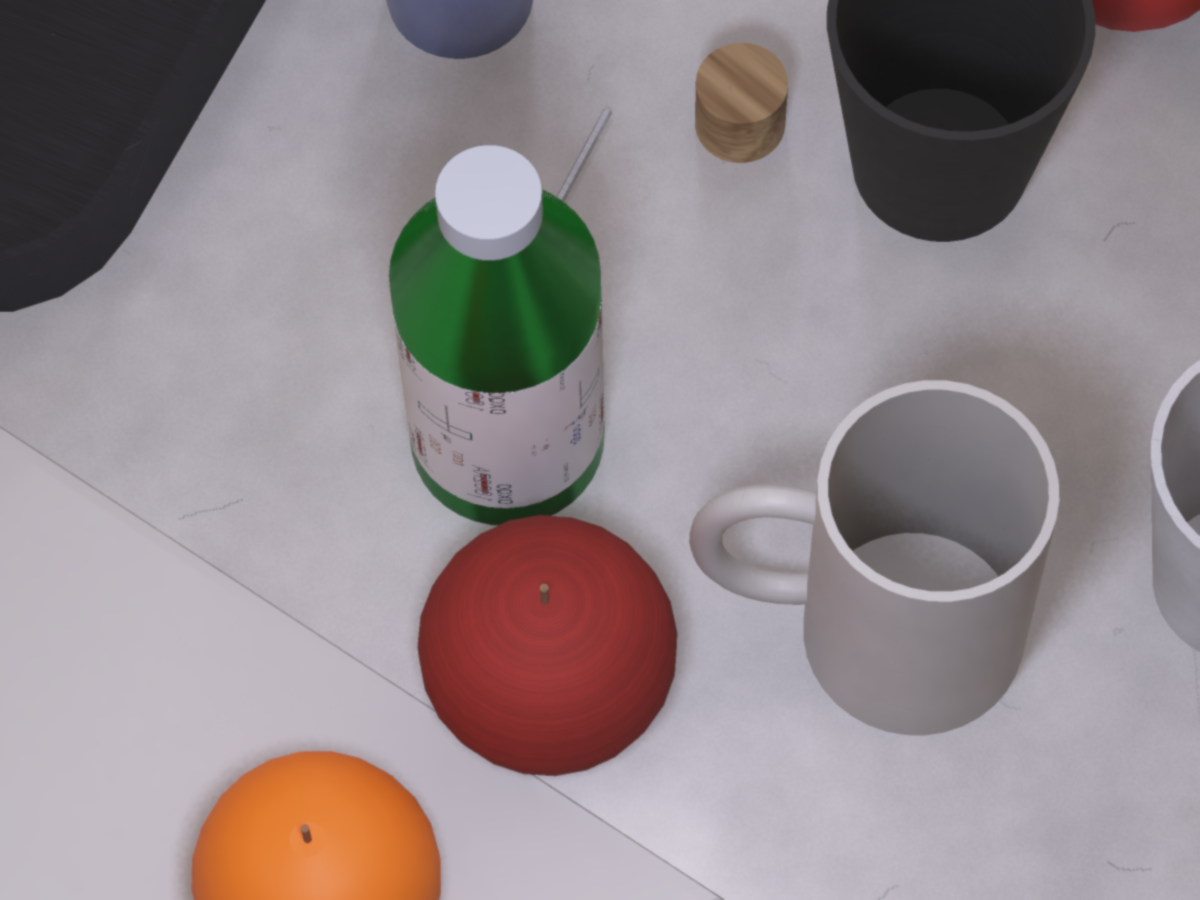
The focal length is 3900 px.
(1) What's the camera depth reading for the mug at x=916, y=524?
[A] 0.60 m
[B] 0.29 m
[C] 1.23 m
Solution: C
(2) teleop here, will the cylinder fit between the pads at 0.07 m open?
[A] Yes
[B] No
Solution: A
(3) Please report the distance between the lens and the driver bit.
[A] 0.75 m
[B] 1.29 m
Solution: B
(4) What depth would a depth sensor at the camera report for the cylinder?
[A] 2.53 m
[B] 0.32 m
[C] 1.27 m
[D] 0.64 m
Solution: C
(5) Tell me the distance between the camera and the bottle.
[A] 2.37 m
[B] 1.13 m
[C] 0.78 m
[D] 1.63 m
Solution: B
